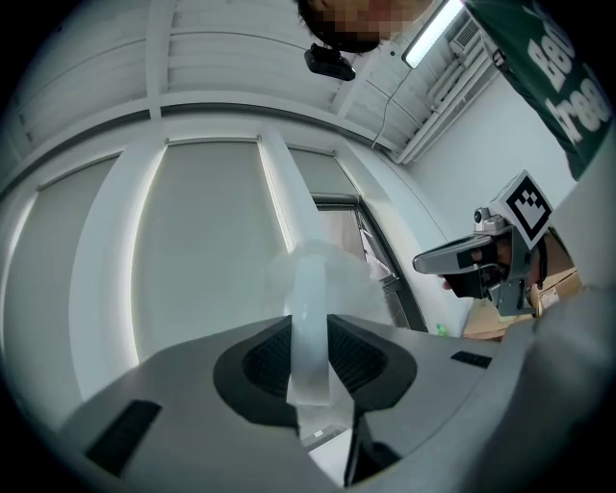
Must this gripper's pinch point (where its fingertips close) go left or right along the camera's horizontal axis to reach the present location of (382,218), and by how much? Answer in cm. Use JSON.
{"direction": "right", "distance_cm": 60.4}

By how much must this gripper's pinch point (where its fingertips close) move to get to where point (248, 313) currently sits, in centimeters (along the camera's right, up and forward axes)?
(-24.7, -21.0, 41.2)

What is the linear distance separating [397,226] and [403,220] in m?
0.066

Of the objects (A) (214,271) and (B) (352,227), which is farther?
(B) (352,227)

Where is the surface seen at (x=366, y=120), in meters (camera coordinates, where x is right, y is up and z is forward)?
(0.701, 1.554, 1.388)

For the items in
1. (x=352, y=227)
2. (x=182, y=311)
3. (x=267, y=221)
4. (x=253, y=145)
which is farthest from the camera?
(x=352, y=227)

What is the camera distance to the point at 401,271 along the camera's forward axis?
1024 mm

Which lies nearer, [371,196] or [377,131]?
[371,196]

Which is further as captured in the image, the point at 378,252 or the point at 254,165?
the point at 378,252

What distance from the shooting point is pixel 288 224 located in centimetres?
71.3

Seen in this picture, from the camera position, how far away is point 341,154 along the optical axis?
1375 mm

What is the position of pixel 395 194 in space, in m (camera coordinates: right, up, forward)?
(0.752, 0.464, 1.124)

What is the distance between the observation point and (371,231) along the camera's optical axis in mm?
1182

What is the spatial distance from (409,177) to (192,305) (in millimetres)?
2601

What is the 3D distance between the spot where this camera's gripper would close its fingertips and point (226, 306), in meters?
0.542

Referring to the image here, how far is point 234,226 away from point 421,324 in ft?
4.687

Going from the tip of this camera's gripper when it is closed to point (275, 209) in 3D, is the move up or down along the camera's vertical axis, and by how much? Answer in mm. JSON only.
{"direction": "up", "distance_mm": 265}

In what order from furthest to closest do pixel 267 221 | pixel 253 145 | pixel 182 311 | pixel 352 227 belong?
pixel 352 227
pixel 253 145
pixel 267 221
pixel 182 311

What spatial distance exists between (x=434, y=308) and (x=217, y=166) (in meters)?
1.790

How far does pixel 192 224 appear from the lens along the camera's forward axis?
0.580 meters

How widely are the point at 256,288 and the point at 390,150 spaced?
2529 mm

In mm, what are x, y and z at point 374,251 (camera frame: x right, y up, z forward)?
(565, -42, 1187)

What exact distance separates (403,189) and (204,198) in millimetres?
1719

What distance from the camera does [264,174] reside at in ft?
2.937

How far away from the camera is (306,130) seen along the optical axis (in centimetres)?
112.5

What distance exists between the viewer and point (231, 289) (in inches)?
21.16

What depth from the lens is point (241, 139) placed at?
95.3 centimetres
